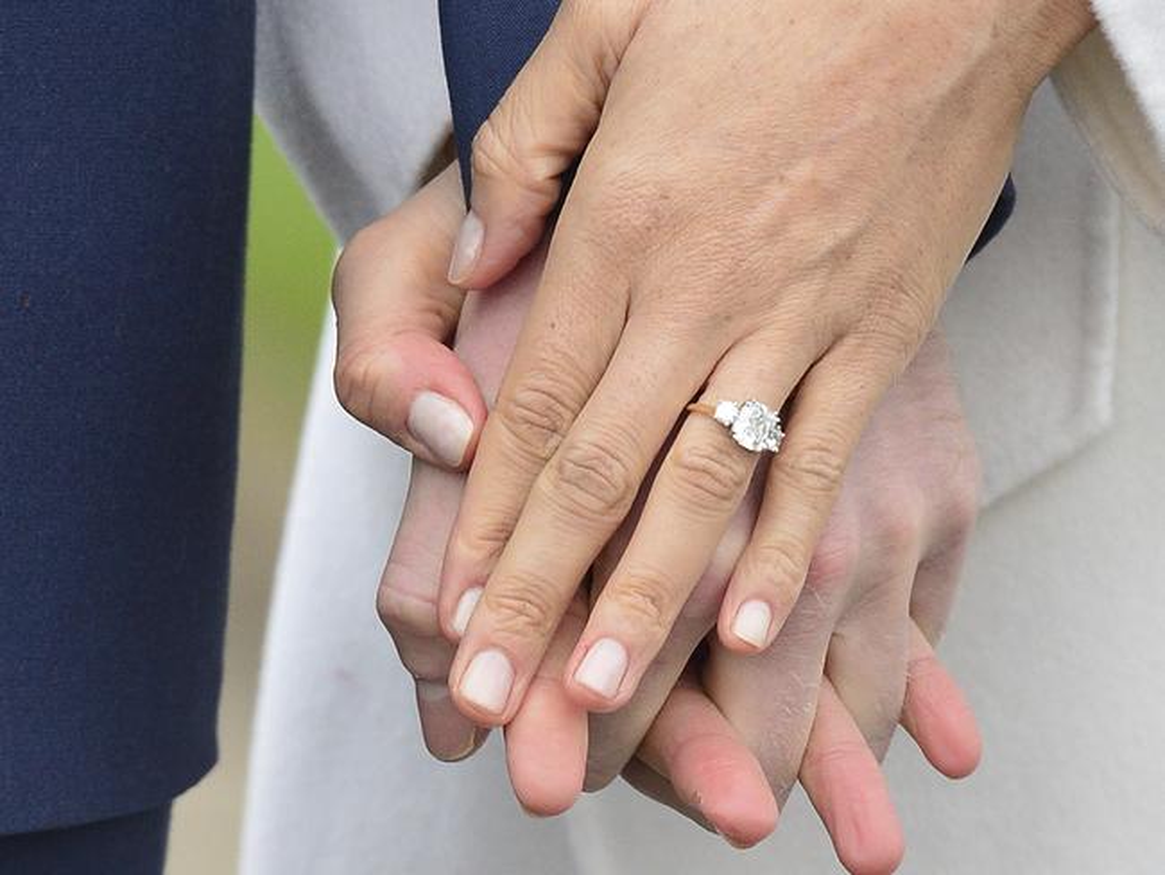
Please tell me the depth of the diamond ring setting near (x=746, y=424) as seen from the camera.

0.575 m or so.

